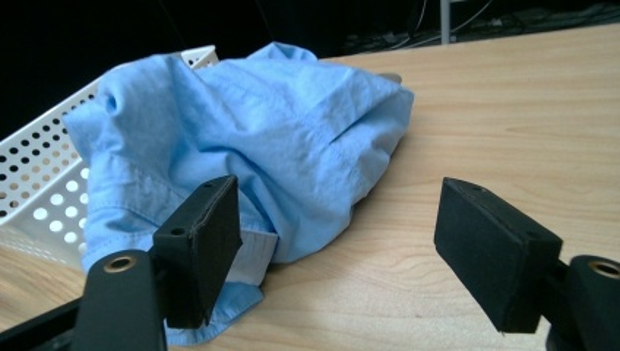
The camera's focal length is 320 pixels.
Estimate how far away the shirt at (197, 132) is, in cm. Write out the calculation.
True size ≈ 16.2 cm
Edges: (124, 65), (321, 247)
Size in pixels = √((321 − 124)² + (247 − 65)²) = 268 px
Depth = focal length × true size ÷ size in pixels = 320 × 16.2 ÷ 268 = 19.3 cm
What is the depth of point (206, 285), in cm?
7.3
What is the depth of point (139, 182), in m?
0.134
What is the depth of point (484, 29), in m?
1.687
